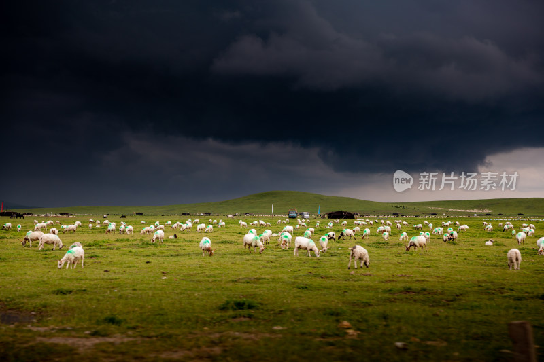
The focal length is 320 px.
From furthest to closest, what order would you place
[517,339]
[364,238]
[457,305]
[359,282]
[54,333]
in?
1. [364,238]
2. [359,282]
3. [457,305]
4. [54,333]
5. [517,339]

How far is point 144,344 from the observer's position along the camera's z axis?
770 cm

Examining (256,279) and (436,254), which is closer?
(256,279)

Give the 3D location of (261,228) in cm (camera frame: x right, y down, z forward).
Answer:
(-188, 850, 5728)

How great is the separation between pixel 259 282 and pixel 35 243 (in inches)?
1095

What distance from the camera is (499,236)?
42.9m

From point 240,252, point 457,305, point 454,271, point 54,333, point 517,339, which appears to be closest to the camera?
point 517,339

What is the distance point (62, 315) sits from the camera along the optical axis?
10.1 meters

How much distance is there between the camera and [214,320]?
9656 millimetres

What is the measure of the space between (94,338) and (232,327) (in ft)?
11.5

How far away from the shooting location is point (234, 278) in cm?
1608

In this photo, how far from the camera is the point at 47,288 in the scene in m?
13.4

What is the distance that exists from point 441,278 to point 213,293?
1150cm

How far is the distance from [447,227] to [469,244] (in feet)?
90.5

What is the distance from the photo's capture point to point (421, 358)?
23.2 ft

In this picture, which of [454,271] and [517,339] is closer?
[517,339]

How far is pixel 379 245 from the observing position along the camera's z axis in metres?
31.9

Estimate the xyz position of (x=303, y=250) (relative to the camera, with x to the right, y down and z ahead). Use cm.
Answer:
(277, 608, 2812)

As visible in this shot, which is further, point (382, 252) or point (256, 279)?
point (382, 252)

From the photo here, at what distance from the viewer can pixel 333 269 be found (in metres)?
18.1

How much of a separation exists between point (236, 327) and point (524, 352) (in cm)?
650

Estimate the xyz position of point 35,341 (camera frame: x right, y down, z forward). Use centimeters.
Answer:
(-579, 395, 786)

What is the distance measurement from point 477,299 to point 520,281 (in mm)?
5354
